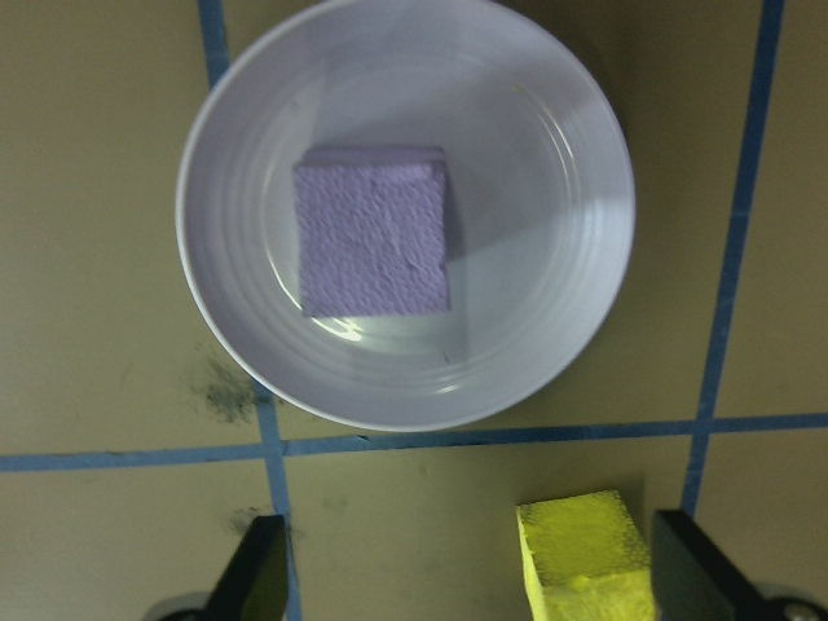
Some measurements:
To line the purple block at 369,203 up vertically with the yellow block at 582,544 in the picture, must the purple block at 369,203 slide to the right?
=> yes
To grab the purple block at 369,203 from the side while staying clear of the yellow block at 582,544, approach from its right or left side, camera's view?
=> left
If you slide a sheet of paper up over the printed photo from its bottom edge, which of the purple block at 369,203 or the yellow block at 582,544 gets hidden first?
=> the yellow block
